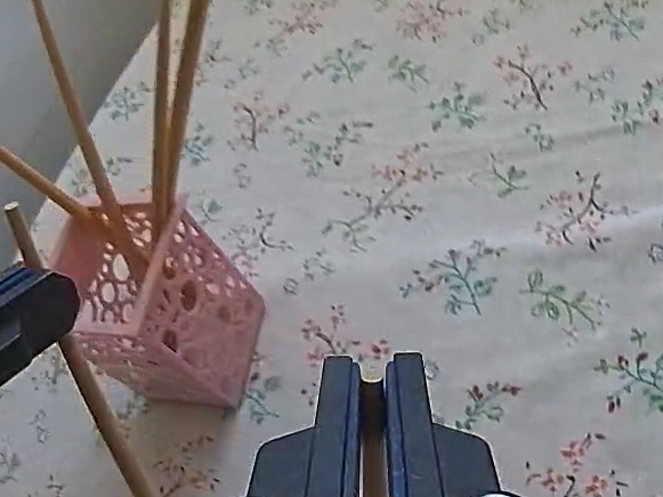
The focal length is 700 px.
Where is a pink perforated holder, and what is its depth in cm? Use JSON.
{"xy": [176, 336], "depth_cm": 32.2}
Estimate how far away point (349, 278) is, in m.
0.394
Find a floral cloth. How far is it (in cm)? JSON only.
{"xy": [595, 141], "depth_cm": 39.7}
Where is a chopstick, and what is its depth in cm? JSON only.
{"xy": [55, 58], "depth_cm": 30.4}
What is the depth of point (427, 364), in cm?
34.6
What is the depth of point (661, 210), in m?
0.349
